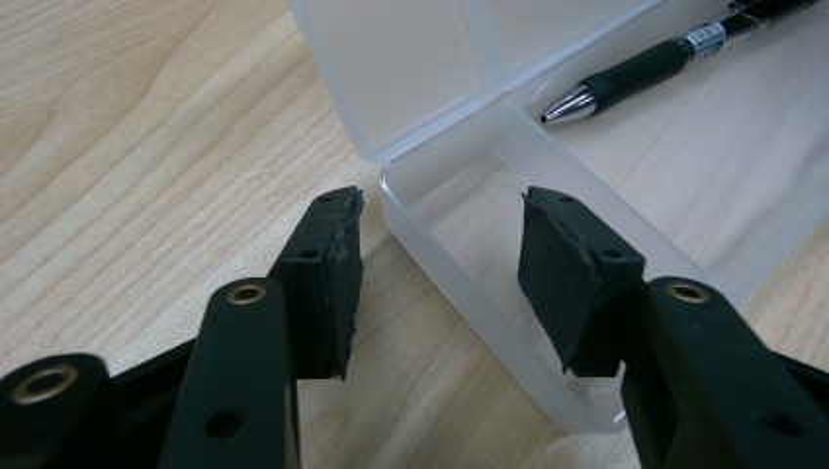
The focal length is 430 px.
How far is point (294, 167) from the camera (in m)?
0.122
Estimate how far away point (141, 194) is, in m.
0.116
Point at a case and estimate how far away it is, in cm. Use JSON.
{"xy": [452, 159], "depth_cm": 12.1}
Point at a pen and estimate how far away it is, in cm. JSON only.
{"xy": [677, 53], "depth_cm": 13.7}
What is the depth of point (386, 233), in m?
0.113
